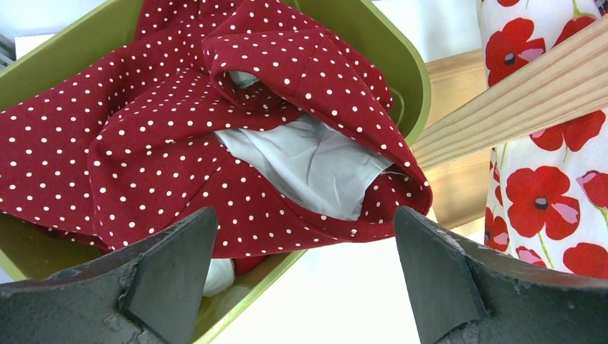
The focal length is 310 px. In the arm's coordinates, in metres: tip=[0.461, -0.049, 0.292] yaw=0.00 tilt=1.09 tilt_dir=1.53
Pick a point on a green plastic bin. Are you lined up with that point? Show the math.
Green plastic bin: pixel (34, 254)
Where the gripper would land if lowered vertically: (301, 215)
Gap right in the picture: about -0.214 m
Gap up in the picture: about -0.024 m
Picture right, in the arm's axes = (cos(yaw), sin(yaw)) = (cos(0.00), sin(0.00)) = (1.000, 0.000)
Picture up, in the arm's axes = (-sin(yaw), cos(yaw)) = (0.000, 1.000)
Move = gap right * picture right + gap up * picture up = -0.214 * (1.000, 0.000) + (-0.024) * (0.000, 1.000) = (-0.214, -0.024) m
Goal = tip + move = (0.461, -0.049) + (-0.214, -0.024) = (0.247, -0.073) m
Length of the move = sqrt((-0.214)^2 + (-0.024)^2) = 0.215 m
Lined up (within 0.02 m)? 0.215 >= 0.02, so no
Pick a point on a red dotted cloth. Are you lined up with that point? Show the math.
Red dotted cloth: pixel (117, 163)
Where the gripper would land if lowered vertically: (301, 215)
Gap right in the picture: about -0.114 m
Gap up in the picture: about 0.034 m
Picture right, in the arm's axes = (cos(yaw), sin(yaw)) = (cos(0.00), sin(0.00)) = (1.000, 0.000)
Picture up, in the arm's axes = (-sin(yaw), cos(yaw)) = (0.000, 1.000)
Move = gap right * picture right + gap up * picture up = -0.114 * (1.000, 0.000) + 0.034 * (0.000, 1.000) = (-0.114, 0.034) m
Goal = tip + move = (0.461, -0.049) + (-0.114, 0.034) = (0.347, -0.015) m
Length of the move = sqrt((-0.114)^2 + 0.034^2) = 0.119 m
Lined up (within 0.02 m)? 0.119 >= 0.02, so no
